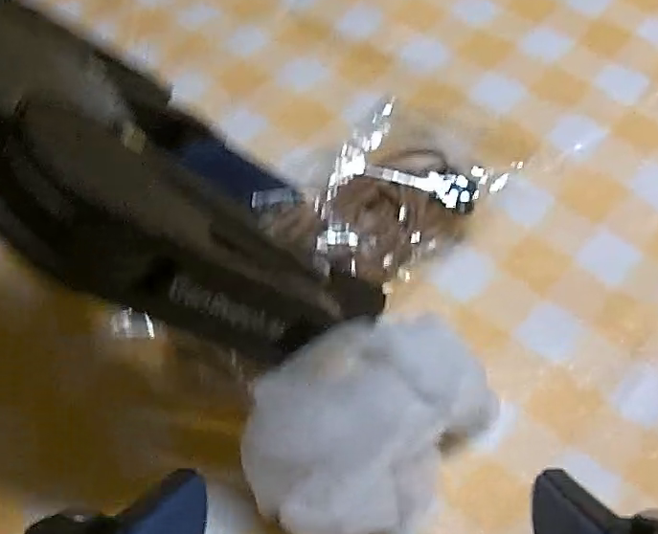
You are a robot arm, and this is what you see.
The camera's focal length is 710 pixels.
Input: How far is the surface at column 330, row 52 from where the picture was taken?
A) 84.9cm B) 138.6cm C) 31.9cm D) 52.0cm
Output: C) 31.9cm
Input: Depth estimate for the surface at column 576, row 105, please.
A) 8.7cm B) 50.5cm C) 28.2cm D) 15.7cm
Output: C) 28.2cm
Input: Give me the range from the camera to the surface at column 579, row 380.
A) 22.2cm B) 40.6cm
Output: A) 22.2cm
